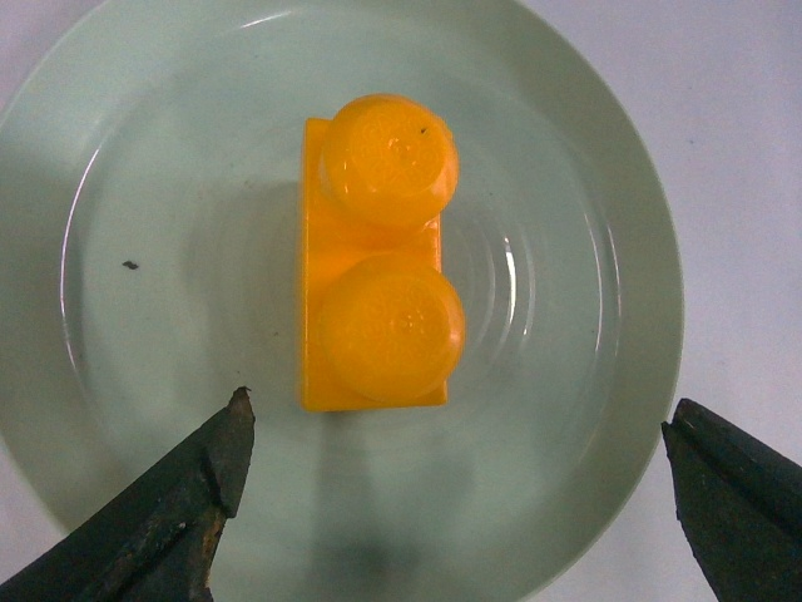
Should the hand be moved left or right to match up with the yellow block at (377, 264)? Answer in a sentence.
Measured against the claw, the yellow block at (377, 264) lies left.
If I'm the end effector, what's the offset to the pale green plate at (602, 251) from my fingertips? Round it. Answer in a sentence.
The three-part move needed to put the fingertips on the pale green plate at (602, 251) is 5 centimetres right, 0 centimetres up and 7 centimetres forward.
